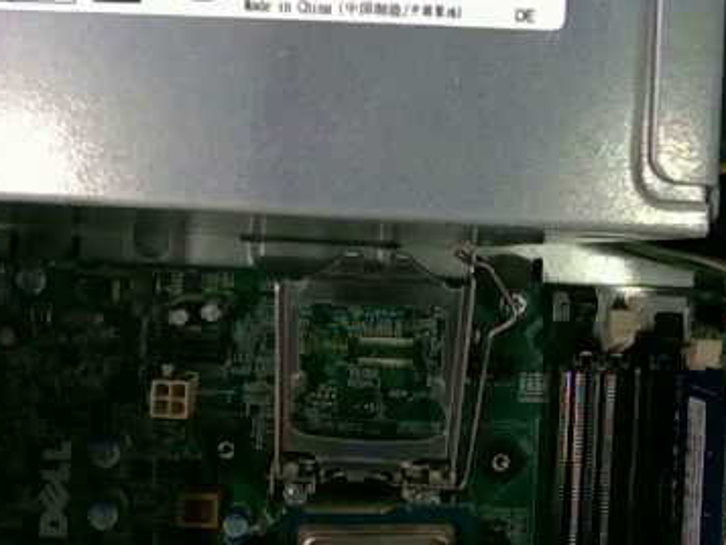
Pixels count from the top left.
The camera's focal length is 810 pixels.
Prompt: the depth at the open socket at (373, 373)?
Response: 222 mm

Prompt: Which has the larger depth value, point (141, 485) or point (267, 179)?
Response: point (141, 485)

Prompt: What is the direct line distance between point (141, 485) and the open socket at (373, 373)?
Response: 71 mm

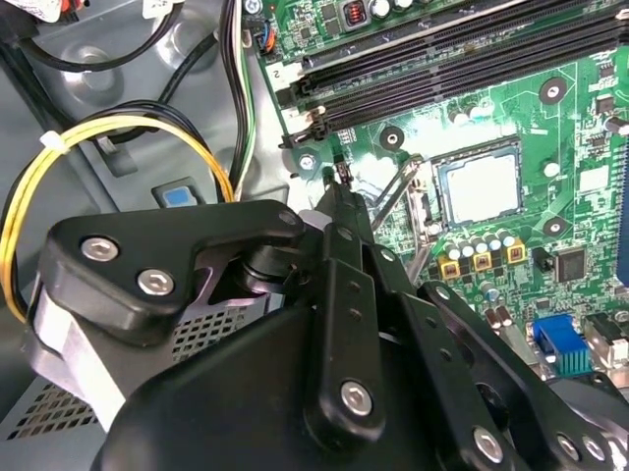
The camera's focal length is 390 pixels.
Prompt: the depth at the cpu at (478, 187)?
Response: 197 mm

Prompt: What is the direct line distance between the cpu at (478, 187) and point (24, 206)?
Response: 193 mm

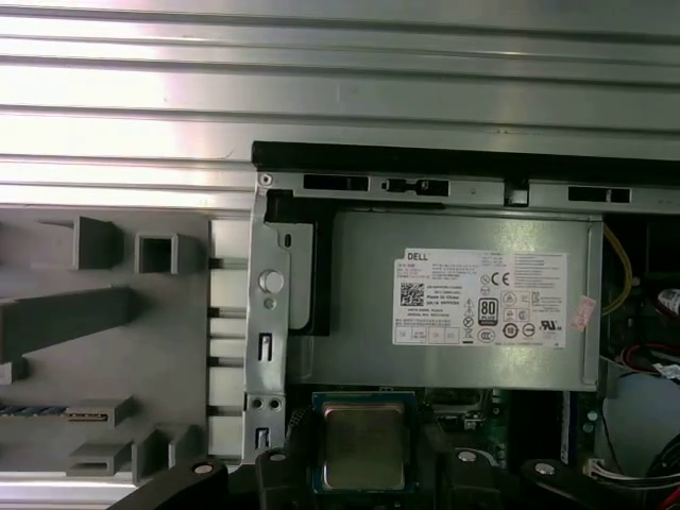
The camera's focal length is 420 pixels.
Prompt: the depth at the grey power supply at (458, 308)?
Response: 185 mm

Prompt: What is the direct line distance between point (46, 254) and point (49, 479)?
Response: 180 mm

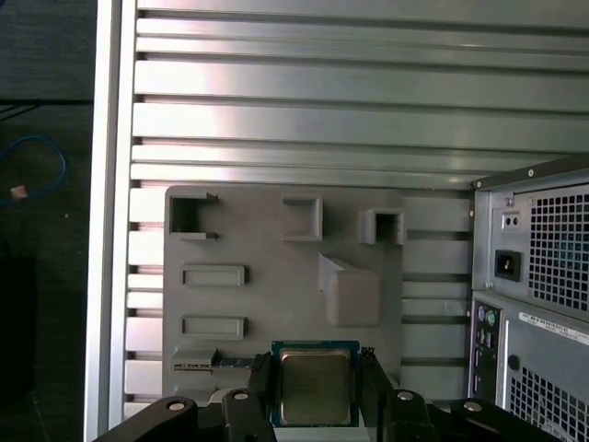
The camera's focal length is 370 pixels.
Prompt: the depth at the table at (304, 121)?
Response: 340 mm

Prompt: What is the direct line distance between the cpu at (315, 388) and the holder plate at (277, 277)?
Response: 189 mm

